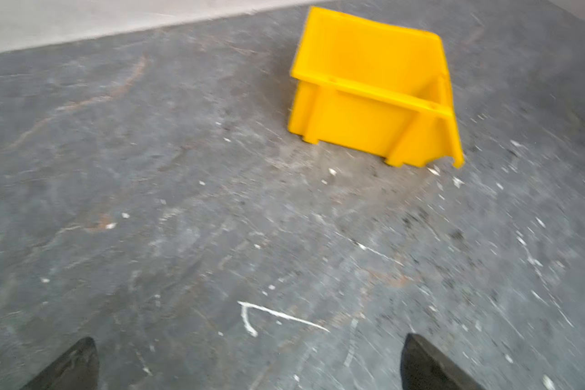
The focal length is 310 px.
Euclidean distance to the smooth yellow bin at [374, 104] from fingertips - 25.2 centimeters
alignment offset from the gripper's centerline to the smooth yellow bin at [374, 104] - right 11.8 centimeters, then up 2.4 centimeters
